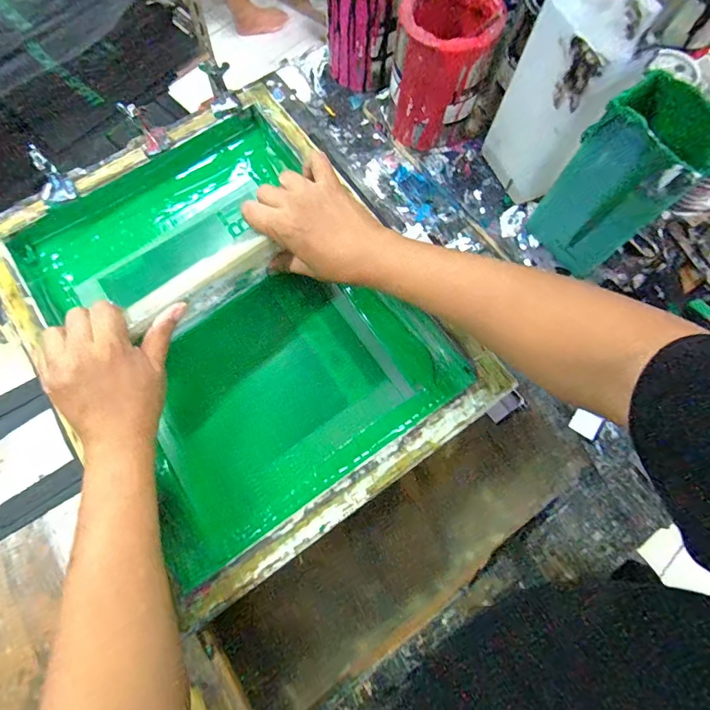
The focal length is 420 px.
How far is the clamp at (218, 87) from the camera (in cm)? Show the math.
Edge pixels: (208, 60), (225, 115)
True size ≈ 7.4 cm
Size in the image = √((225 - 208)² + (115 - 60)²) = 58 px
Distance = focal length · true size / size in the image = 420 · 7.4 / 58 = 53.6 cm
